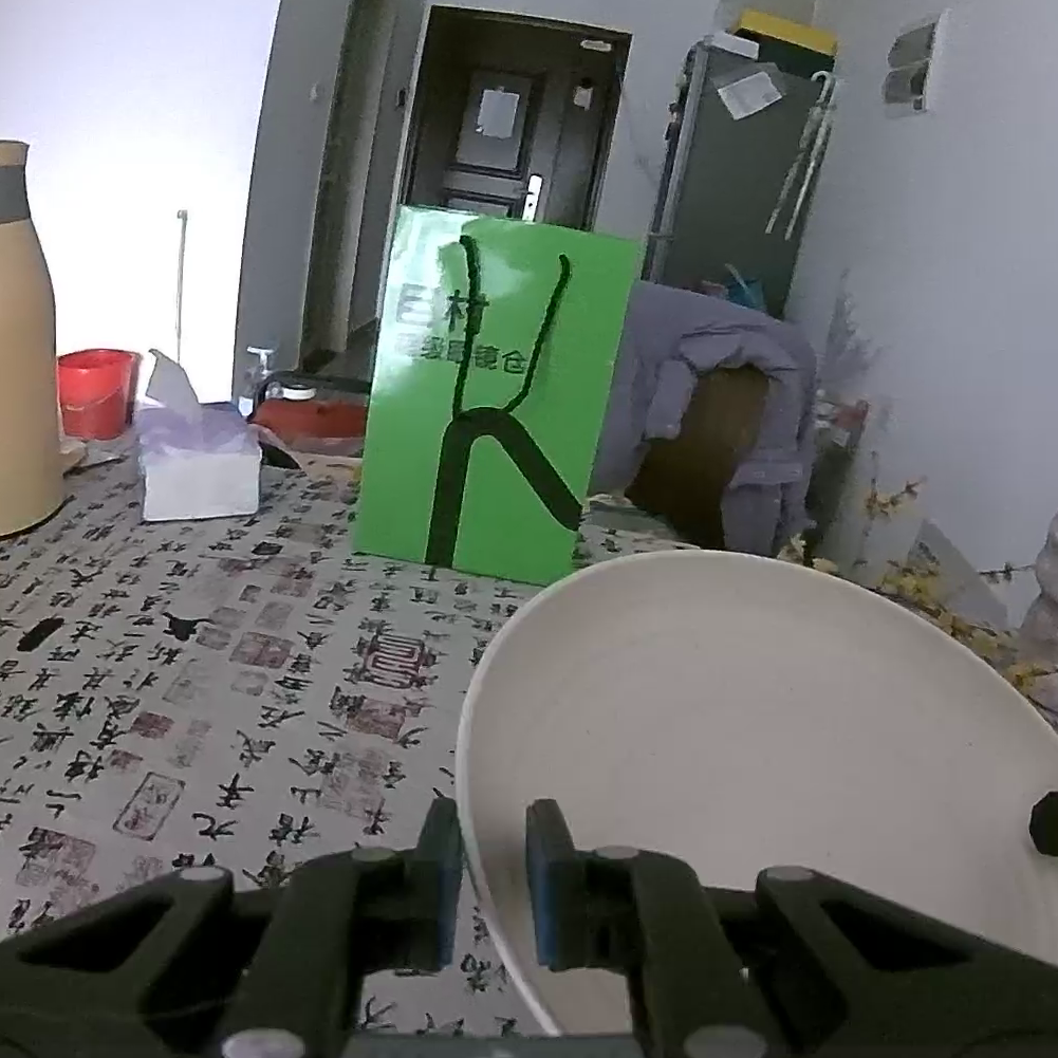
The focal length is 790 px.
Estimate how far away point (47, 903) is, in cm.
30.7
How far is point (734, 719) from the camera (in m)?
0.23
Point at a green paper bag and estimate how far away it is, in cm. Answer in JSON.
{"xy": [502, 318], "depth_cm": 54.3}
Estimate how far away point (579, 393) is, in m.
0.57
